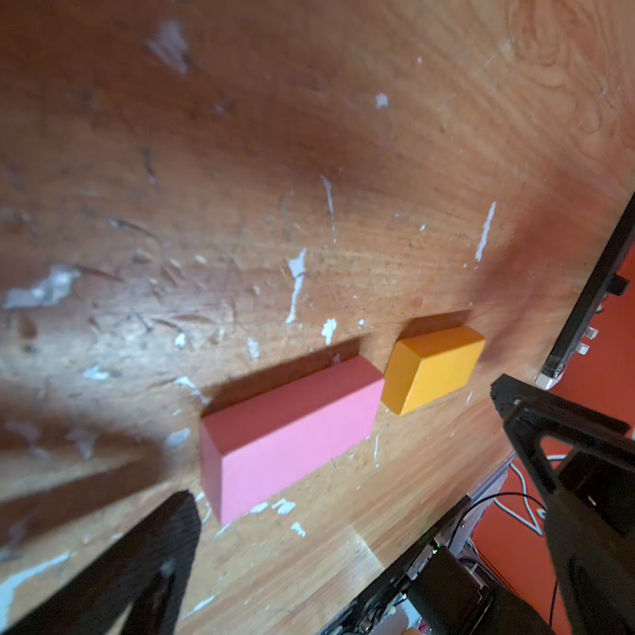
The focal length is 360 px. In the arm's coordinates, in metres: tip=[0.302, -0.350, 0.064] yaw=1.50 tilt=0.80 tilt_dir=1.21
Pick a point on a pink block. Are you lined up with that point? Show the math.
Pink block: pixel (290, 435)
Spot straight below the gripper: (310, 441)
Offset right in the image ≈ -0.004 m
Offset up in the image ≈ 0.007 m
Image right, in the arm's axes = (cos(yaw), sin(yaw)) = (cos(1.50), sin(1.50)) = (0.071, 0.997)
Image up, in the arm's axes = (-sin(yaw), cos(yaw)) = (-0.997, 0.071)
Move = offset right × image right + offset up × image up = -0.004 × (0.071, 0.997) + 0.007 × (-0.997, 0.071) = (-0.007, -0.003) m
Goal = tip + move = (0.302, -0.350) + (-0.007, -0.003) = (0.295, -0.353) m
Length of the move = √((-0.007)² + (-0.003)²) = 0.008 m
Lined up (within 0.02 m)? 0.008 < 0.02, so yes
